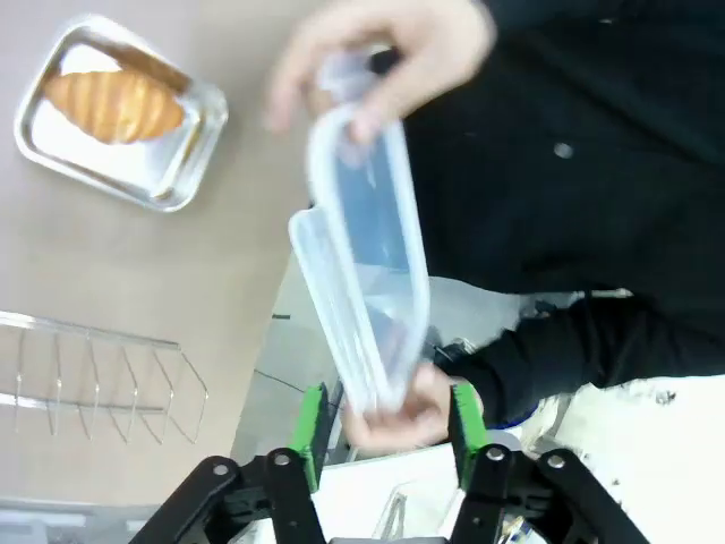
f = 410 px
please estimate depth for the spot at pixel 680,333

349 millimetres.

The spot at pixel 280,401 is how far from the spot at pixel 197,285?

1418 millimetres.

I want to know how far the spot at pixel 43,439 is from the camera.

336 millimetres.

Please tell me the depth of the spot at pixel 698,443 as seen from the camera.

2906 millimetres.

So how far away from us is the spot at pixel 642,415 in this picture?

3598 millimetres.

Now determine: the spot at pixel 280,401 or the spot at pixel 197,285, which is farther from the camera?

The spot at pixel 280,401.

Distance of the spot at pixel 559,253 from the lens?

391 millimetres.

